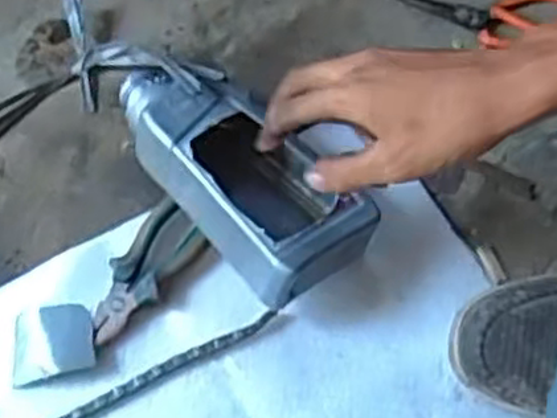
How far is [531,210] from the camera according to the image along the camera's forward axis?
70.3 cm

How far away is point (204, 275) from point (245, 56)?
0.20 meters

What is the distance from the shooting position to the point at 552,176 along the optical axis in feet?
2.34

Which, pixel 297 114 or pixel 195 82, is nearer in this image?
pixel 297 114

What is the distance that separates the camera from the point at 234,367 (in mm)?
650

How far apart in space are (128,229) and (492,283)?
28.0 centimetres

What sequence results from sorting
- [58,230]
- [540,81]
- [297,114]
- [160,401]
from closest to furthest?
[540,81]
[297,114]
[160,401]
[58,230]

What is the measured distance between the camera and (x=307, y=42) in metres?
0.77

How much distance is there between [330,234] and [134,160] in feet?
0.62

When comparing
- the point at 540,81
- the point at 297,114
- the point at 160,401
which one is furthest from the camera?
the point at 160,401

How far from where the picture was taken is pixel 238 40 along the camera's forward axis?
76.3 centimetres

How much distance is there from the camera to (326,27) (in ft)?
2.53

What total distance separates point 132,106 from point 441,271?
0.883 ft

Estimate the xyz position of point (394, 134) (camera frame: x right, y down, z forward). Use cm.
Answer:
(6.5, -4.2, 49.6)

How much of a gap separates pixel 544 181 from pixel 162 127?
1.006 feet

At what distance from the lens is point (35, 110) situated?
73.7cm

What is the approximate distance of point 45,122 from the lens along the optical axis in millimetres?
734

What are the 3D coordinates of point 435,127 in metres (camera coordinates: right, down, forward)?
(0.085, -0.044, 0.483)

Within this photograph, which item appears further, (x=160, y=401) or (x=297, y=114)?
(x=160, y=401)

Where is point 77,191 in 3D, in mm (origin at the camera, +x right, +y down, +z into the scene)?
(-165, -15, 712)

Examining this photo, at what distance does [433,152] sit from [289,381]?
0.24m

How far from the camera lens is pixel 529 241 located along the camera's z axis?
2.276 ft

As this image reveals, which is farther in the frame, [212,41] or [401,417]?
[212,41]
